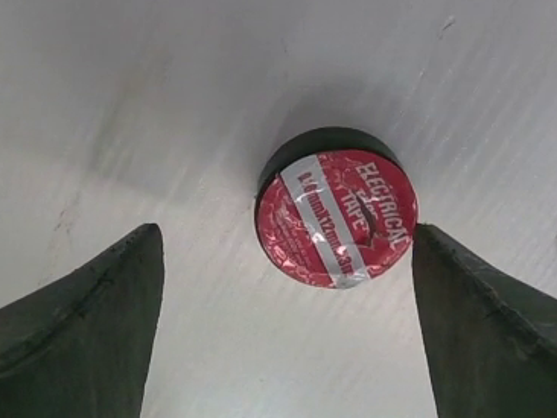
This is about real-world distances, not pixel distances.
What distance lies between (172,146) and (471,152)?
0.081 meters

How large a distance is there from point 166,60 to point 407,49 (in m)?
0.061

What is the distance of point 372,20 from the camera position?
0.144 m

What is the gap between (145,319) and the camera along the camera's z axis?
13.3 cm

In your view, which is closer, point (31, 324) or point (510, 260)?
point (31, 324)

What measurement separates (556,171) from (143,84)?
0.374 feet

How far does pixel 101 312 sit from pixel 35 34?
0.081 m

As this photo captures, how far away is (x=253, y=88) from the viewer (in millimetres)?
152

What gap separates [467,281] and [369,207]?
0.052 m

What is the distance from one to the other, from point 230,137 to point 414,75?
0.051 m

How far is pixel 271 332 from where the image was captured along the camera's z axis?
18.6 centimetres

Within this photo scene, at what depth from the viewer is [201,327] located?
0.608 feet

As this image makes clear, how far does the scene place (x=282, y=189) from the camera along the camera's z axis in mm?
151

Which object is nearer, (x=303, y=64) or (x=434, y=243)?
(x=434, y=243)

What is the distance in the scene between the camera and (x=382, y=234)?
15.7 cm

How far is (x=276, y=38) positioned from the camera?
14.6 centimetres

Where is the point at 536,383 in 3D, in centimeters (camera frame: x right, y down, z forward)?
(3.2, 2.2, 7.5)

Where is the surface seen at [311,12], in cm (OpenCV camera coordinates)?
(0.8, -4.9, 14.3)

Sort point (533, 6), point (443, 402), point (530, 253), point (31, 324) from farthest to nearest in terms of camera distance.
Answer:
point (530, 253) > point (533, 6) > point (443, 402) > point (31, 324)

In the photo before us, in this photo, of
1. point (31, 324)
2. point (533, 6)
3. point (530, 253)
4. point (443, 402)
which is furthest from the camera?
point (530, 253)

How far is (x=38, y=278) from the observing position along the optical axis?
0.178 meters

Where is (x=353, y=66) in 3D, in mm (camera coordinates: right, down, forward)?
(19, -37, 149)

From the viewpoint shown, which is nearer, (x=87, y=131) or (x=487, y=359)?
(x=487, y=359)
